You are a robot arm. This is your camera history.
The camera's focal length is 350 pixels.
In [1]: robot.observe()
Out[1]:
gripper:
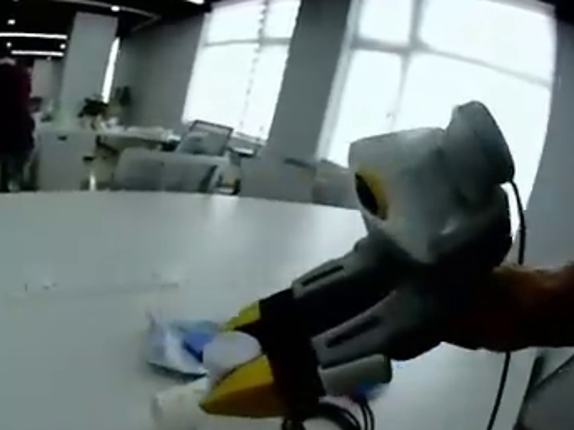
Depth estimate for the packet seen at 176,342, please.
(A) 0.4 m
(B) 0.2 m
A
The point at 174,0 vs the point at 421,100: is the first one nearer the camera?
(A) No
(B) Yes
A
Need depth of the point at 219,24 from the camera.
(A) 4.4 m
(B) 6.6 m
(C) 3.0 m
A
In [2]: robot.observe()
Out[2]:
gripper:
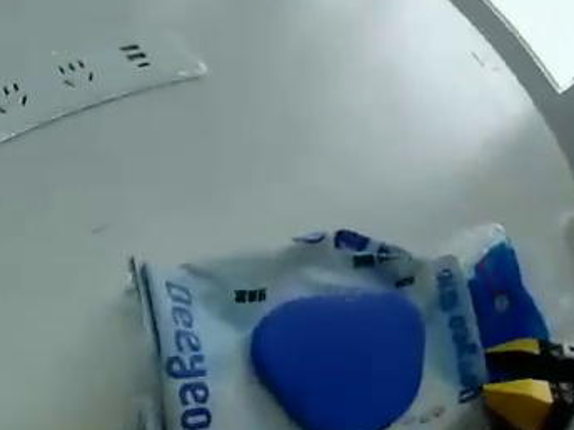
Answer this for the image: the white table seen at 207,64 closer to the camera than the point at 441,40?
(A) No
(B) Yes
B
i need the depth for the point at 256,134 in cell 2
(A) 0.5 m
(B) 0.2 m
B
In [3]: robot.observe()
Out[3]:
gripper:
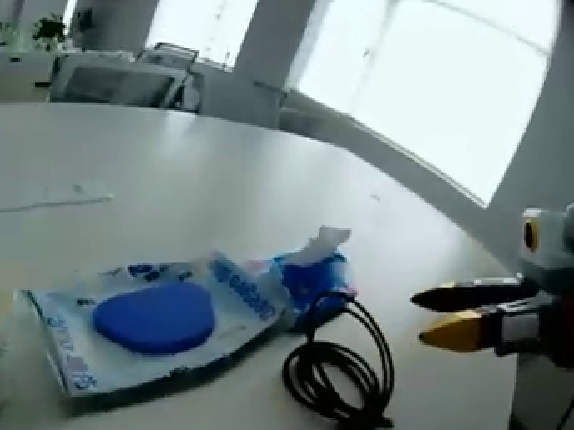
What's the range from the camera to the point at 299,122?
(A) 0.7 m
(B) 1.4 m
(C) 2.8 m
C
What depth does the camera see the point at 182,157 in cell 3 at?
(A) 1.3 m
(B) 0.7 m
B
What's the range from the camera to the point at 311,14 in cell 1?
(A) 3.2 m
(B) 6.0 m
A
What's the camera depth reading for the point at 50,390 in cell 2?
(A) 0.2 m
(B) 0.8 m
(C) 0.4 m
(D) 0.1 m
D
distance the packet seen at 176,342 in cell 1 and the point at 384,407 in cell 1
0.3 m
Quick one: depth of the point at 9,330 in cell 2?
0.1 m
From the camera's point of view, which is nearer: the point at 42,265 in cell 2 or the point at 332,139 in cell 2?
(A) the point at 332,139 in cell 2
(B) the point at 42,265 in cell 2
B
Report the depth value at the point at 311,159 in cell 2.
0.2 m
